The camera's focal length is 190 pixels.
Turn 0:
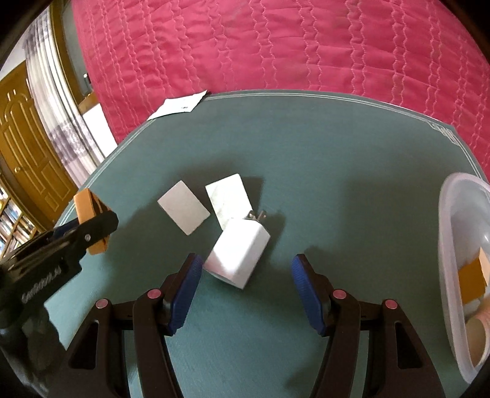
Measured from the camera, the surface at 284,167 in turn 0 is 192 mm away.
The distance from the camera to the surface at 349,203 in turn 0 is 150 mm.
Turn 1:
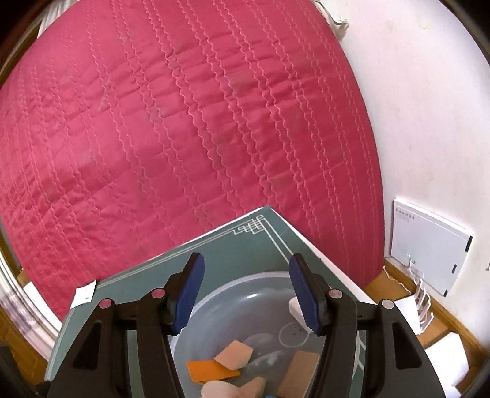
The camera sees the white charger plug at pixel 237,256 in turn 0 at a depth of 113 mm.
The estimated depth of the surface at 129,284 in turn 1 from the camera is 412 mm.
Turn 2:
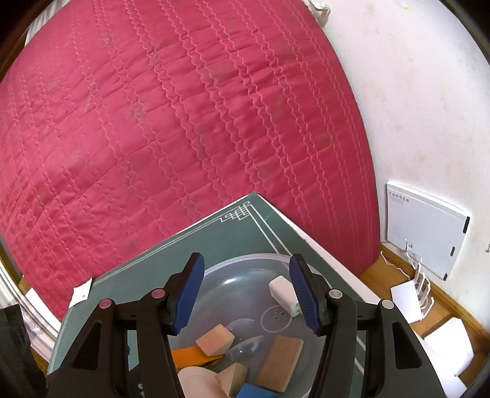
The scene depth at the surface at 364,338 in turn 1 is 139 mm.
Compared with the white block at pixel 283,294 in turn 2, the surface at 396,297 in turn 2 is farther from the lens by 423 mm.
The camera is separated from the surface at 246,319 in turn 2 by 202 mm.
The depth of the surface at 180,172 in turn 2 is 472 mm.
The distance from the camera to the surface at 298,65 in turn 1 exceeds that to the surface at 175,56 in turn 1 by 69 mm.
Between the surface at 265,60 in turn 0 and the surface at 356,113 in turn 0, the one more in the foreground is the surface at 356,113 in turn 0.
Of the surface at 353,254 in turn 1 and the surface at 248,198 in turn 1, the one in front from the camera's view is the surface at 248,198 in turn 1.
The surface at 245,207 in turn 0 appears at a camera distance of 153 mm.
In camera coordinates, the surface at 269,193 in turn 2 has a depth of 545 mm.
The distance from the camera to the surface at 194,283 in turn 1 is 96 mm.
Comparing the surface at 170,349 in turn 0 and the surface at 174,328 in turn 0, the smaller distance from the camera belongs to the surface at 174,328 in turn 0.
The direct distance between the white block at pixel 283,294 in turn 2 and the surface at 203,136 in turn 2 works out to 416 mm.
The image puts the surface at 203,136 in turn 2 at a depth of 456 mm.
